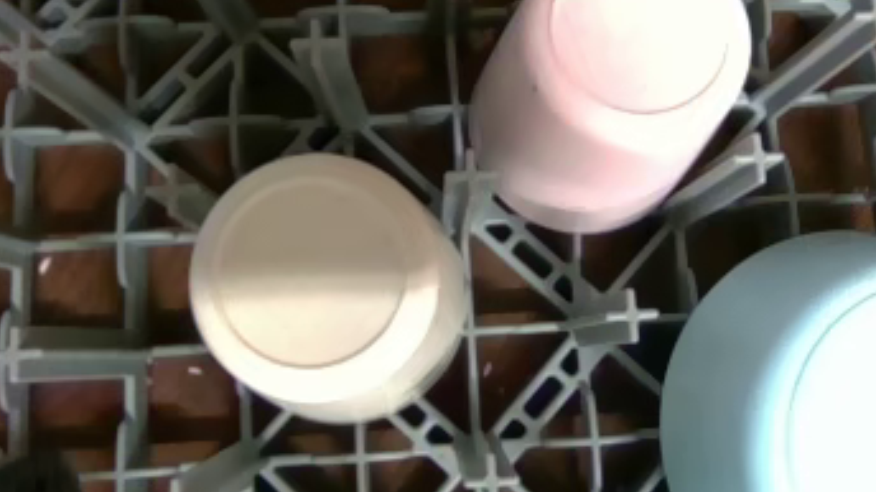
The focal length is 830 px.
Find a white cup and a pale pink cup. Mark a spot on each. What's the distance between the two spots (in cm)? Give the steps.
White cup: at (327, 294), depth ~ 18.8 cm
Pale pink cup: at (617, 67), depth ~ 20.1 cm
Difference in the image plane ~ 8.7 cm
Depth difference = 20.1 - 18.8 = 1.3 cm
Straight-line distance = sqrt(difference in the image plane**2 + depth difference**2) = sqrt(8.7**2 + 1.3**2) = 8.8 cm
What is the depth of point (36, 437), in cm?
28.0
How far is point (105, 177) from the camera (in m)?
0.29
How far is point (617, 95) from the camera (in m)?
0.20
